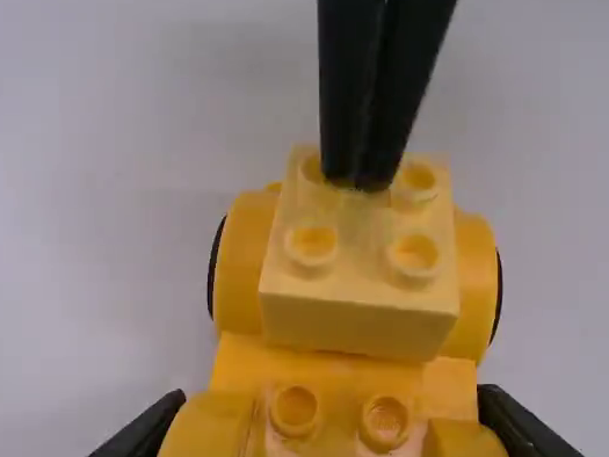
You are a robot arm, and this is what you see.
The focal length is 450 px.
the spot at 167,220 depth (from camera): 12.8 cm
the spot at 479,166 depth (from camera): 13.9 cm
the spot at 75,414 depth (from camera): 10.0 cm
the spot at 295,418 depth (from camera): 7.9 cm
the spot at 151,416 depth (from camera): 7.9 cm
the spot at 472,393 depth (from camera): 8.2 cm
